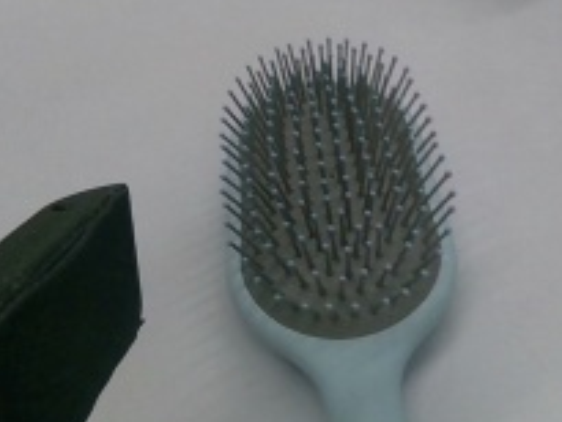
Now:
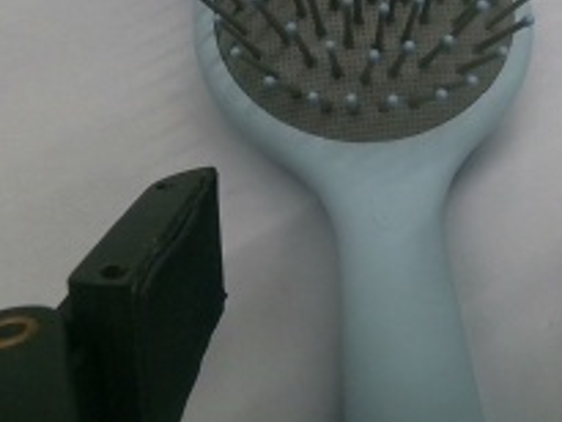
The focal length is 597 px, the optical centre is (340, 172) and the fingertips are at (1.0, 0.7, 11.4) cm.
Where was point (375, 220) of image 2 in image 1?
[353, 395]
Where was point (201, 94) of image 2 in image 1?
[230, 312]
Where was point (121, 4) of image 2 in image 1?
[177, 252]
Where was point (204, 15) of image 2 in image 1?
[234, 257]
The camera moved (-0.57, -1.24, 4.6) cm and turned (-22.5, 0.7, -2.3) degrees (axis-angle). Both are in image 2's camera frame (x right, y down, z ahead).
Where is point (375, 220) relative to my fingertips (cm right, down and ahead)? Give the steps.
Same point in image 1: (353, 395)
Lens distortion: small
With the camera's turn undone = (353, 395) rotated by (22.5, -0.7, 2.3) degrees = (341, 151)
Parallax in y = 151 − 220 = -69 px
Pixels from centre = 151 − 172 = -21 px
Depth = (focal length × move down − pixels from centre × move ahead) ÷ parallax = (597 × (-1.24) − (-21) × 4.6) ÷ (-69) = (-740.28 − (-96.6)) ÷ (-69) = -643.68 ÷ (-69) = 9.3 cm
Right of the camera = (x − centre x) × depth ÷ focal length = (375 − 340) × 9.3 ÷ 597 = 0.5 cm
Down from the camera = (y − centre y) × depth ÷ focal length = (220 − 172) × 9.3 ÷ 597 = 0.7 cm
From the fingertips = (right, down, depth) − fingertips = (0.5, 0.7, 9.3) − (1.0, 0.7, 11.4) = (-0.5, 0.0, -2.1) cm
Between the fingers? yes
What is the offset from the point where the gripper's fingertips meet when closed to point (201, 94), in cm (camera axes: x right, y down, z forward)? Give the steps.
Same point in image 1: (230, 312)
Lens distortion: small, but the point shifts too little to triangulate reliably
Estimated depth ≈ 13.8 cm
Right of the camera = (x − centre x) × depth ÷ focal length = (201 − 340) × 13.8 ÷ 597 = -3.2 cm
Down from the camera = (y − centre y) × depth ÷ focal length = (94 − 172) × 13.8 ÷ 597 = -1.8 cm
From the fingertips = (right, down, depth) − fingertips = (-3.2, -1.8, 13.8) − (1.0, 0.7, 11.4) = (-4.2, -2.5, 2.4) cm
Between the fingers? no
